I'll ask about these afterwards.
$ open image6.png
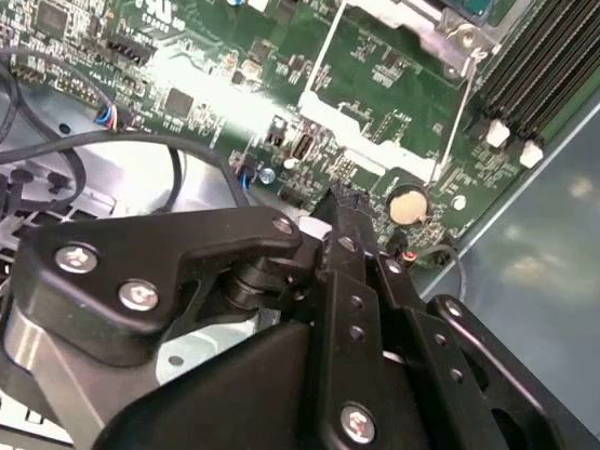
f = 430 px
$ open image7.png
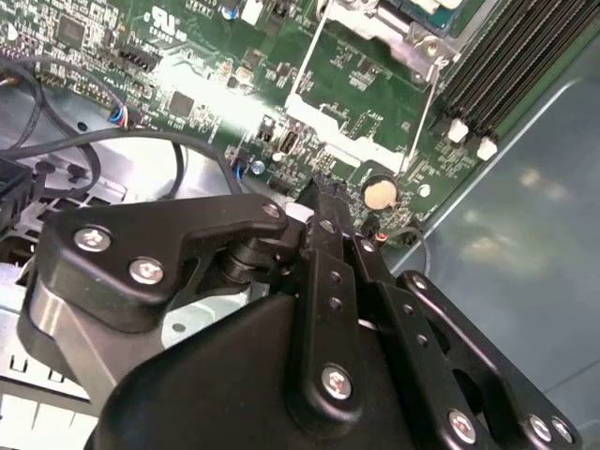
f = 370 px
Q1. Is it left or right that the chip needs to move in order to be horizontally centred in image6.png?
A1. right

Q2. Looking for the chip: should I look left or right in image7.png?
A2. left

